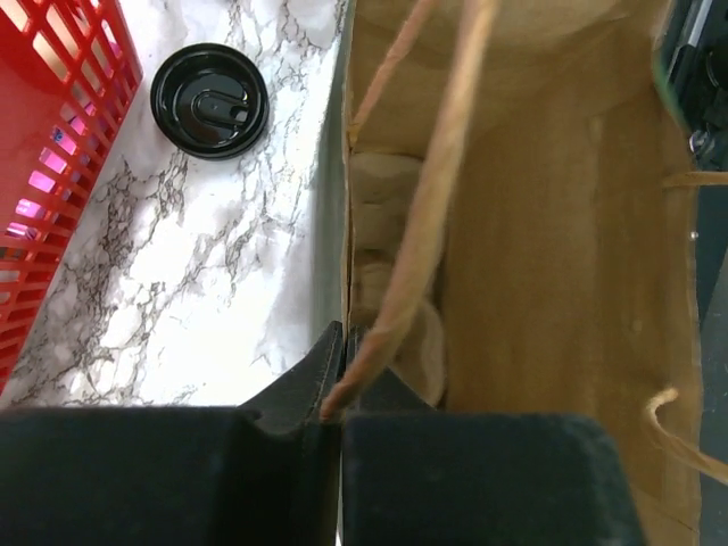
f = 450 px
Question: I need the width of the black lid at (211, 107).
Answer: approximately 9.2cm

